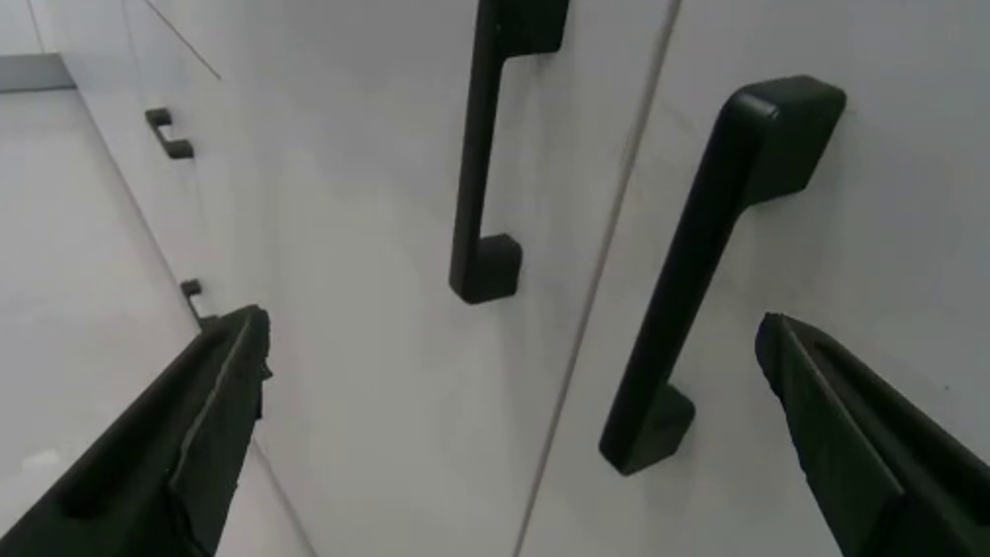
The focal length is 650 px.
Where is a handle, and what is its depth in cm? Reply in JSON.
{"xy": [779, 114], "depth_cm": 11.8}
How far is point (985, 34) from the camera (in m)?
0.102
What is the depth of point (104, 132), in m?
1.208
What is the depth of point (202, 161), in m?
0.601
